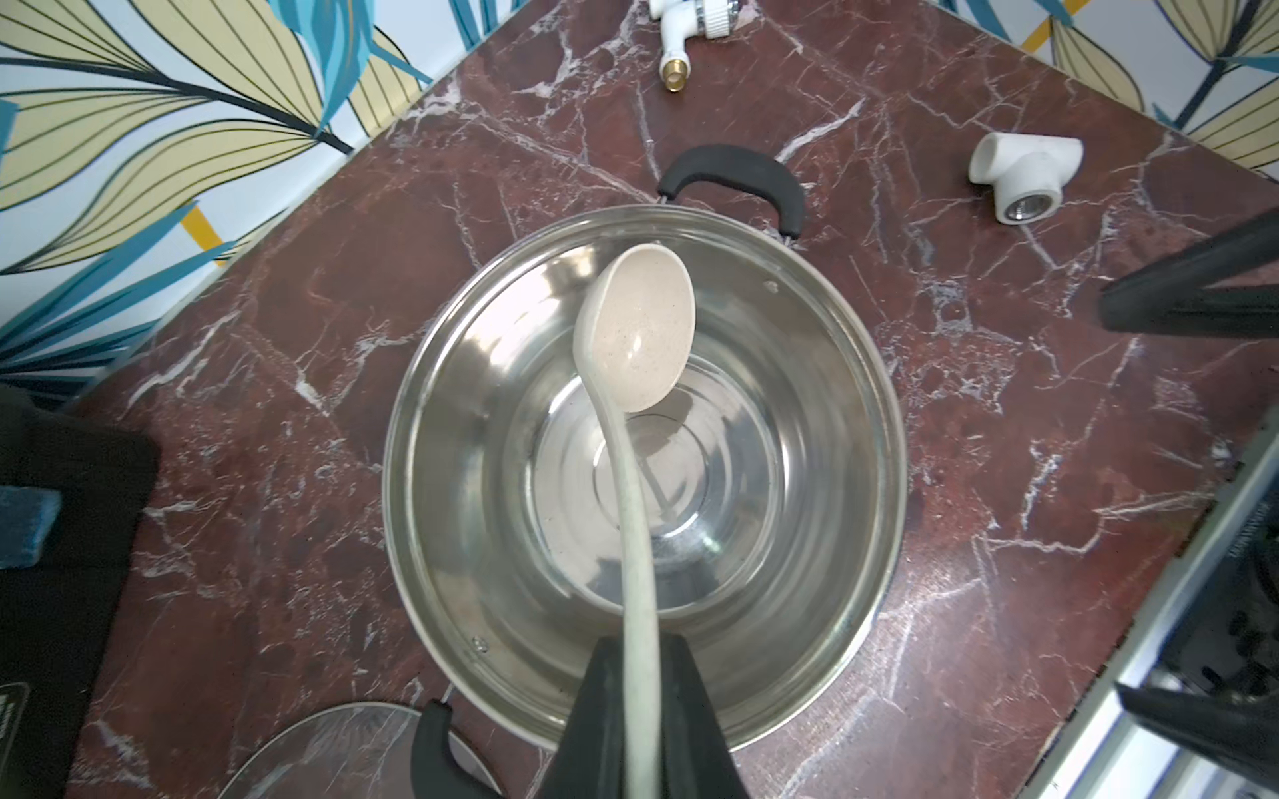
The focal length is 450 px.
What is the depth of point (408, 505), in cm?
23.3
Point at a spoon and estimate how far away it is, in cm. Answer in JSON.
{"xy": [633, 334], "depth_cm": 25.8}
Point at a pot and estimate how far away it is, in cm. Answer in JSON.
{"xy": [770, 447], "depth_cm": 32.9}
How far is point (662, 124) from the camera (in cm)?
42.1
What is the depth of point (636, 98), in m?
0.43
